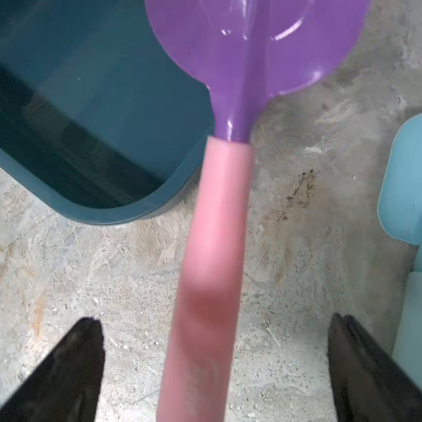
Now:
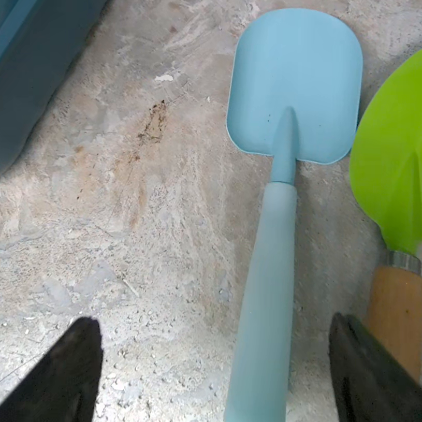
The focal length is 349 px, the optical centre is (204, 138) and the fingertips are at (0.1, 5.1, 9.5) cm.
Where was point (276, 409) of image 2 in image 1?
out of view
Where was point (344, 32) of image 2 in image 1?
out of view
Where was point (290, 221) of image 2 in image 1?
out of view
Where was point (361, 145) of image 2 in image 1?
out of view
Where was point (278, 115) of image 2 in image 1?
[421, 207]
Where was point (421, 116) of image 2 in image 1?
out of view
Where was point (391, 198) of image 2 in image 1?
out of view
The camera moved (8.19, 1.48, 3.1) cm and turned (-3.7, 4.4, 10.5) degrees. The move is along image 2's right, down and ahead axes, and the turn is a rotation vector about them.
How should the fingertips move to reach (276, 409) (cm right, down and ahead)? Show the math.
Same point in image 1: out of view, so can't triangulate
Depth ≈ 14.1 cm
Right of the camera ≈ 2.9 cm
Down from the camera ≈ 10.2 cm
Offset = (right, down, depth) - fingertips = (2.9, 10.2, 14.1) - (0.1, 5.1, 9.5) = (2.8, 5.1, 4.6) cm
Between the fingers? no
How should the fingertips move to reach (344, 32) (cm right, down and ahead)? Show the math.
Same point in image 1: out of view, so can't triangulate
Depth ≈ 20.2 cm
Right of the camera ≈ 8.1 cm
Down from the camera ≈ -5.7 cm
Offset = (right, down, depth) - fingertips = (8.1, -5.7, 20.2) - (0.1, 5.1, 9.5) = (8.0, -10.8, 10.7) cm
Between the fingers? no
